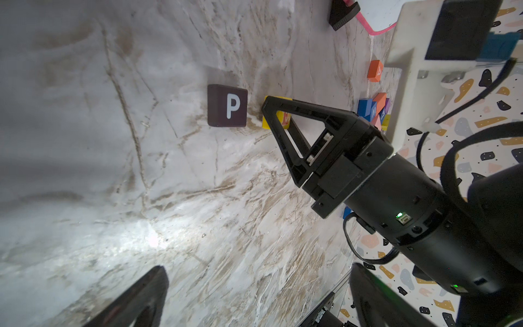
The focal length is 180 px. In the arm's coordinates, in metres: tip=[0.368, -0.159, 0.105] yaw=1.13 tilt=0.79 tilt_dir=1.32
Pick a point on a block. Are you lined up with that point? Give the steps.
Block: pixel (375, 70)
Where the gripper would land if it went straight down: (183, 207)
Gap right in the picture ≈ 0.371 m
Gap up in the picture ≈ 0.131 m
Picture right, in the arm's axes = (cos(yaw), sin(yaw)) = (cos(1.13), sin(1.13)) = (0.427, 0.904)
Picture up, in the arm's axes = (-sin(yaw), cos(yaw)) = (-0.904, 0.427)
Move = gap right · picture right + gap up · picture up = 0.371 · (0.427, 0.904) + 0.131 · (-0.904, 0.427) = (0.040, 0.391) m
Goal = tip + move = (0.368, -0.159) + (0.040, 0.391) = (0.408, 0.232) m
Length of the move = √(0.040² + 0.391²) = 0.393 m
Lined up (within 0.02 m)? 0.393 ≥ 0.02, so no
